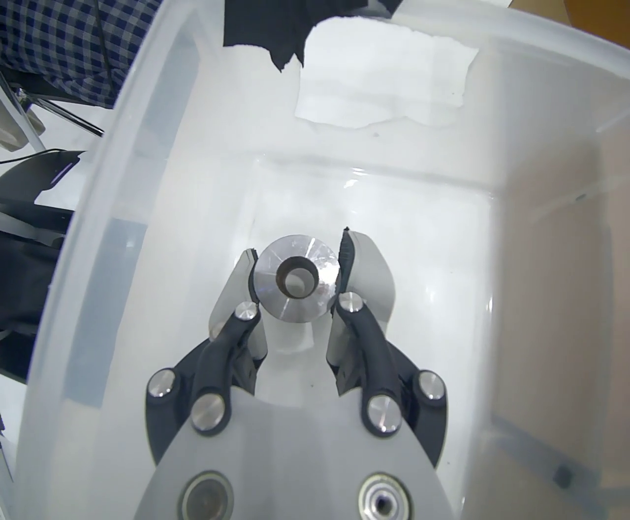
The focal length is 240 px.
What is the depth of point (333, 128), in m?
0.14
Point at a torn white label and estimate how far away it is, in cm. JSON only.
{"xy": [385, 78], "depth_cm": 9.8}
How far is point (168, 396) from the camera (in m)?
0.07
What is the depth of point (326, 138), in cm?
14.4
